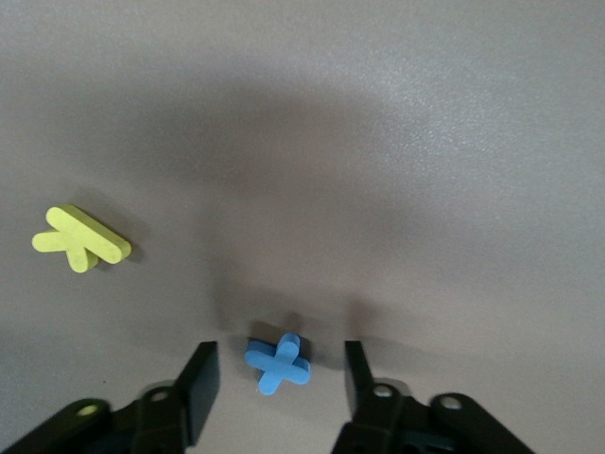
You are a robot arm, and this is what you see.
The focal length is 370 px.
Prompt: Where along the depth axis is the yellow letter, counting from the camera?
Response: About 14.5 cm

